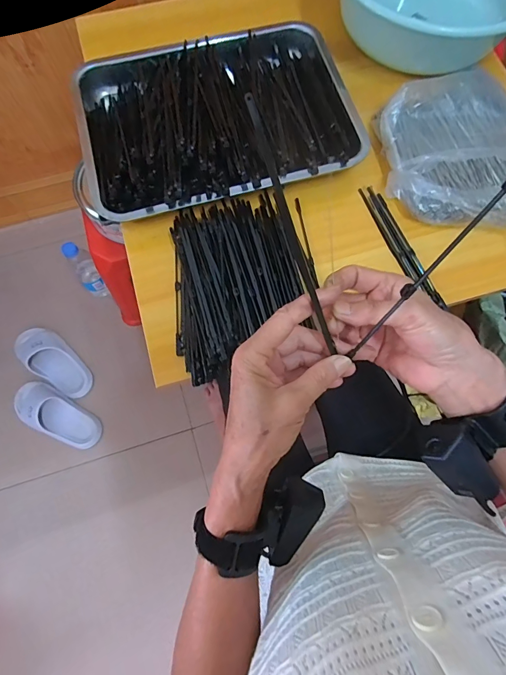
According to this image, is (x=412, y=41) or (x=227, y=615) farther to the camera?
(x=412, y=41)

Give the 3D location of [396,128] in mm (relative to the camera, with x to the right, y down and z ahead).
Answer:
(182, -265, 467)

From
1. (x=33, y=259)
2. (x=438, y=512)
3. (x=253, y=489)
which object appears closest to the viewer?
(x=253, y=489)

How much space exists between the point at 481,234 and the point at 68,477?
93.6 centimetres

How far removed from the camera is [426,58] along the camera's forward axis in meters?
0.484

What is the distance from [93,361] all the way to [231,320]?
2.168ft

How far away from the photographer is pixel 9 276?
1.037m

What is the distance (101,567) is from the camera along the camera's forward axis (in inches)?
32.07

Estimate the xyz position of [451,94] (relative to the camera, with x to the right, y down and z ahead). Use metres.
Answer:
(0.247, -0.302, 0.458)

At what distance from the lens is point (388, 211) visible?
18.50 inches

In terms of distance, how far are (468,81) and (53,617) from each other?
3.915ft

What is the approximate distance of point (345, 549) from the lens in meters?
0.284

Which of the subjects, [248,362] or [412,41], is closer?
[248,362]

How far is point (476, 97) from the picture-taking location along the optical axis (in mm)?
469

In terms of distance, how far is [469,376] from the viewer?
10.21 inches

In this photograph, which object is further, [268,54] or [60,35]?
[60,35]

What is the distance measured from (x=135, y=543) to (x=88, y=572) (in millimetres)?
111

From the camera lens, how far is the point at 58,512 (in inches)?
33.09

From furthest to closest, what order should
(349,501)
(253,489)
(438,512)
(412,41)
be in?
(412,41) > (349,501) > (438,512) > (253,489)

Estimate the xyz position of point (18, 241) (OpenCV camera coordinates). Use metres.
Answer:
(-0.680, -0.277, 1.067)

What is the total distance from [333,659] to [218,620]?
0.095m

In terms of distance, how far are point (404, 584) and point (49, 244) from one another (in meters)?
1.185

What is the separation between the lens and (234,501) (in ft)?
0.799
